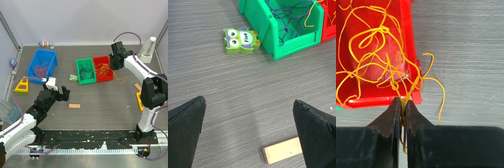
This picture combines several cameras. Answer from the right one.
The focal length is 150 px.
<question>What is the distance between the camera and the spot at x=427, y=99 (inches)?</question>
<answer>The spot at x=427, y=99 sits about 10.1in away.</answer>
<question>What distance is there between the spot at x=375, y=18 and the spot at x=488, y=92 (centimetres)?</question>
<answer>I get 20.7cm.</answer>
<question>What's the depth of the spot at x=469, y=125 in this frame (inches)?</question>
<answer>About 10.6in.</answer>
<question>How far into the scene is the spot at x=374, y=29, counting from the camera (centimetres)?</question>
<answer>21.3cm or so.</answer>
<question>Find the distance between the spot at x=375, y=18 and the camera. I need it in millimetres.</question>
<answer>The camera is 212mm from the spot at x=375, y=18.</answer>
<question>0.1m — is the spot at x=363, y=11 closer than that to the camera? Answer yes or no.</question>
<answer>no</answer>
